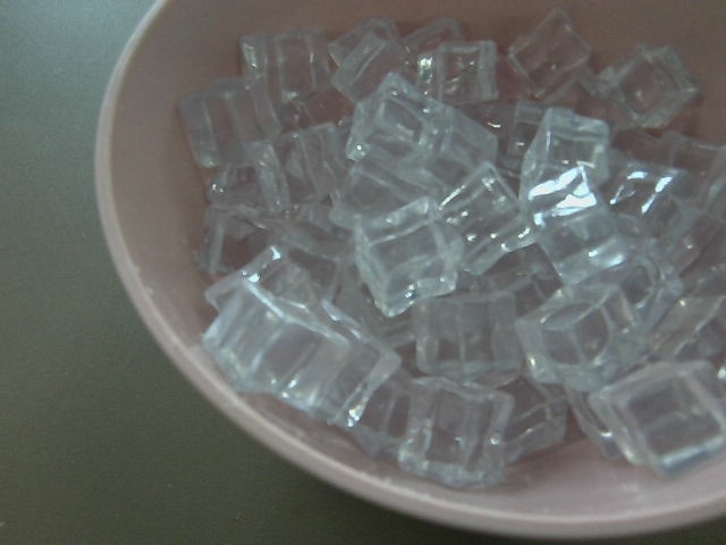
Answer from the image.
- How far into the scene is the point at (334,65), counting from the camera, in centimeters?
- Estimated at 19.7 cm.
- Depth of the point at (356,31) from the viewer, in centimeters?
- 20.0 cm or so.
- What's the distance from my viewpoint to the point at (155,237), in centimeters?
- About 13.9 cm.
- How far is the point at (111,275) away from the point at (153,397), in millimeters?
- My estimate is 58 mm.
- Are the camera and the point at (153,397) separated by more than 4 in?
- yes
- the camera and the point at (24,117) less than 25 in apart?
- yes
